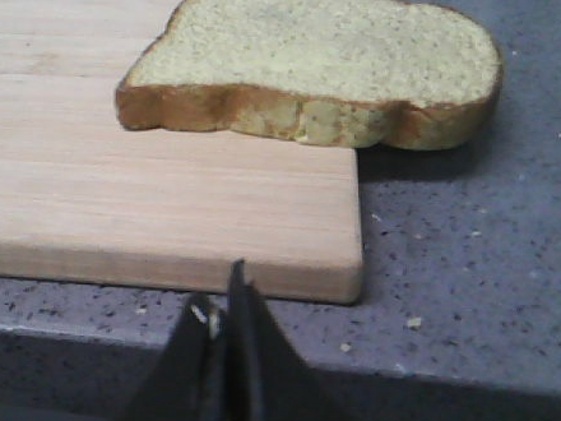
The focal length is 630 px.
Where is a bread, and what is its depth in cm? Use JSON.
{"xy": [323, 68], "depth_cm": 24.6}
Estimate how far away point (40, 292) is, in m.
0.20
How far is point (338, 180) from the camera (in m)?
0.21
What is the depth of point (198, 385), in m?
0.08
